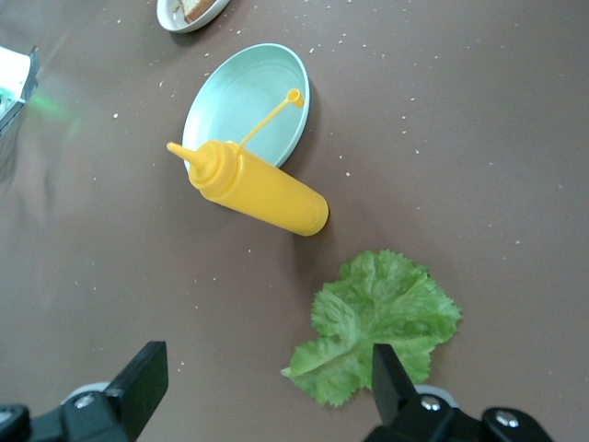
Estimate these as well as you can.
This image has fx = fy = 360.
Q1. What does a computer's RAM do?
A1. RAM temporarily holds the data and programs a computer is using so it can reach them quickly.

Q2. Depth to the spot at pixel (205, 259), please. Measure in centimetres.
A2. Depth: 44.5 cm.

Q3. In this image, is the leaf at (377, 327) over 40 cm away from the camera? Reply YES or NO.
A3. NO

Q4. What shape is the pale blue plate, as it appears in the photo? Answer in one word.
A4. Oval

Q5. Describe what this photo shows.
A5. A yellow squeeze bottle lies partly over a pale blue plate on a brownish surface, with a green leaf nearby. Part of a white dish holding what looks like bread is at the top, and small white specks are scattered around. Two black gripper jaws reach in from the bottom edge.

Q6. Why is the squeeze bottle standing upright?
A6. The squeeze bottle isn't upright; it is lying on its side.

